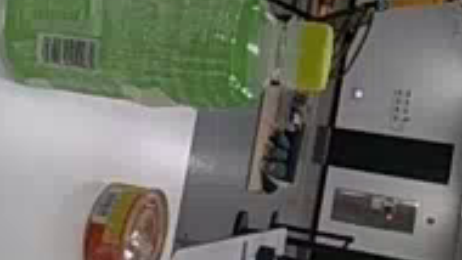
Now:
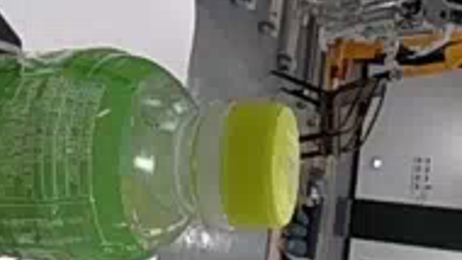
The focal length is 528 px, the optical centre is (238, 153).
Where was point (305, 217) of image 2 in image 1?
[287, 142]
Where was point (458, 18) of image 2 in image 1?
out of view
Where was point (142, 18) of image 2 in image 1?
out of view
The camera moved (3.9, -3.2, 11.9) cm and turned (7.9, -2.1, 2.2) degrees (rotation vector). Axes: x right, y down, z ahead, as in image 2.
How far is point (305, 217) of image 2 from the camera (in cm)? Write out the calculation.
In image 1: (287, 142)
Lens distortion: small
Corrected for the turn = (287, 142) rotated by (-7.9, 2.1, -2.2) degrees = (308, 213)
Disparity in y = 213 - 217 = -4 px, too small to triangulate
Depth ≈ 495.2 cm
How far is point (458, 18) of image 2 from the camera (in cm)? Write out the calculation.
In image 1: out of view, so can't triangulate
Depth ≈ 352.1 cm
